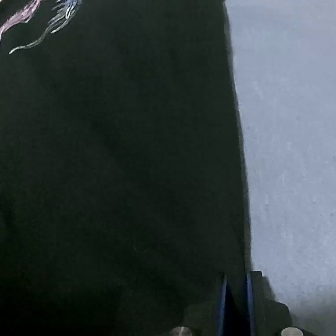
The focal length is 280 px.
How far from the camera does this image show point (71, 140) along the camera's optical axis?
0.175 m

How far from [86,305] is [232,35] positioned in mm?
193

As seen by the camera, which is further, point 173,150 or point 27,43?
point 27,43

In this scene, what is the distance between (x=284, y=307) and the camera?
3.15 inches

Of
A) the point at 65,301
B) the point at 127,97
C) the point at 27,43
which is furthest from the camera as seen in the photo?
the point at 27,43

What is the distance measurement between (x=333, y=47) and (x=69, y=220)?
19.8 cm

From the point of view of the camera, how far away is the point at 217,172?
5.36 inches

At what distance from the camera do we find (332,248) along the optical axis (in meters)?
0.103

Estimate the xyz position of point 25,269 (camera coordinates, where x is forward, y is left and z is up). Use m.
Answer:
(0.145, 0.090, -0.056)

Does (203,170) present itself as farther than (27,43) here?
No

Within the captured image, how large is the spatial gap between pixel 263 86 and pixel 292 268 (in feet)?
0.342

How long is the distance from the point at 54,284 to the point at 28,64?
0.703ft

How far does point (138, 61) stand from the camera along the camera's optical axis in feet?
0.620

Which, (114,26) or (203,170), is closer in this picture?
(203,170)

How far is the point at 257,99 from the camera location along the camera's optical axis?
149mm

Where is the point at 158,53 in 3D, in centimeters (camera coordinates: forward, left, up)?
(18.7, 1.1, 8.1)

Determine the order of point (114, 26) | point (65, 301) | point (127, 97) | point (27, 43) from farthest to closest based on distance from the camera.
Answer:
point (27, 43), point (114, 26), point (127, 97), point (65, 301)

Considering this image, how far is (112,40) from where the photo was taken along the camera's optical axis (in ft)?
0.698

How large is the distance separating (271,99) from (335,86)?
4.2 cm

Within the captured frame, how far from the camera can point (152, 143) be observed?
6.09 inches

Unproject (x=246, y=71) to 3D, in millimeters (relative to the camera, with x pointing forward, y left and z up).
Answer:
(161, -45, 62)

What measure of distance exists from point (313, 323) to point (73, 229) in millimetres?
131

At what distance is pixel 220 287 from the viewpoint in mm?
96
